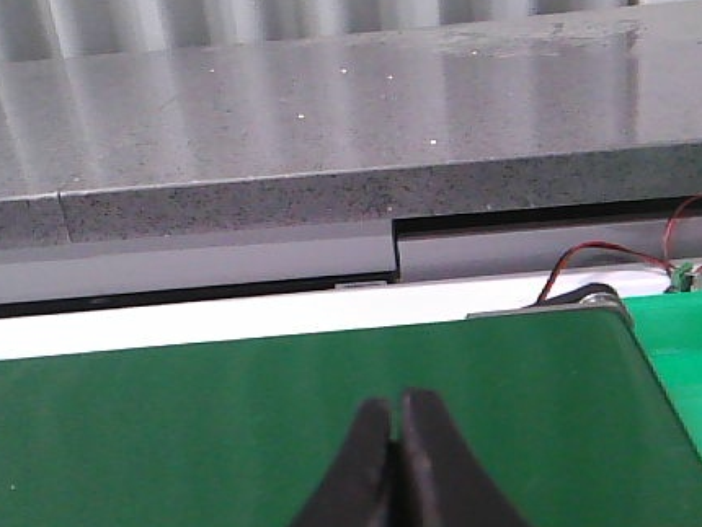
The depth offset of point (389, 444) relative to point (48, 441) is -24.6 centimeters.
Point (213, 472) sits 31.1 centimeters from the camera.
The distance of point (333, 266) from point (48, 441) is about 28.8 centimeters.
